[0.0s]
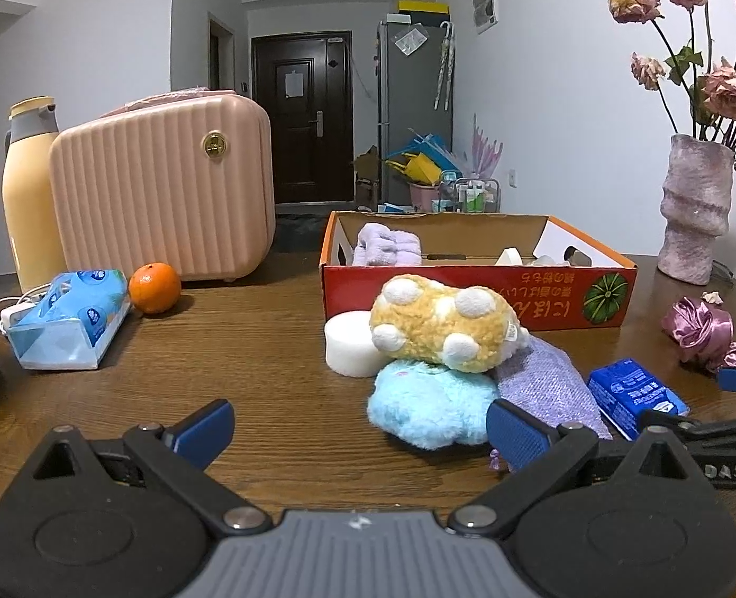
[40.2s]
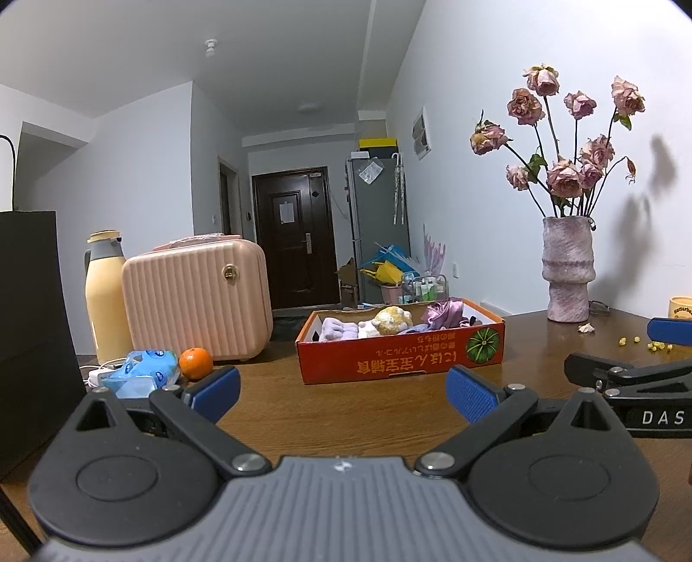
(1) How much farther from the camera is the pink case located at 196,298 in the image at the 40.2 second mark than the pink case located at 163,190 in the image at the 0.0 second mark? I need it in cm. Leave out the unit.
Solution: 15.6
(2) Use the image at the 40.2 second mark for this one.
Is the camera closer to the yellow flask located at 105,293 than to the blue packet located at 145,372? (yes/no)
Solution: No.
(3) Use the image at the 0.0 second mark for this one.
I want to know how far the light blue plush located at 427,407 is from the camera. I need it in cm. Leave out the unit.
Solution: 22.0
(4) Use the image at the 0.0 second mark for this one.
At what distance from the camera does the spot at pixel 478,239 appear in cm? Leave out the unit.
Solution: 56.4
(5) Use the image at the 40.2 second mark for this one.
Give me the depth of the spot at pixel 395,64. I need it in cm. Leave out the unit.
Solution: 244.8
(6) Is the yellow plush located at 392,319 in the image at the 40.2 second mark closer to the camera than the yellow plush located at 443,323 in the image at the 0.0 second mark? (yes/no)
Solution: No.
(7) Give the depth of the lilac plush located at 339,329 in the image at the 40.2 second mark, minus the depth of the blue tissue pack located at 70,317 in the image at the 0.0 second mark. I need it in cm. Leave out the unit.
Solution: 22.2
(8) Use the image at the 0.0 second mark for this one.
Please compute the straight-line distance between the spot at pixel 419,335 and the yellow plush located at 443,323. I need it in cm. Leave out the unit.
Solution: 1.9
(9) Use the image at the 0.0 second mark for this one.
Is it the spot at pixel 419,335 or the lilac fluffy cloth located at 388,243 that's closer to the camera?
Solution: spot at pixel 419,335
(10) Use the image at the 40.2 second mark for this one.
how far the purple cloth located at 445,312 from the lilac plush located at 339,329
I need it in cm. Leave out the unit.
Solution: 17.7
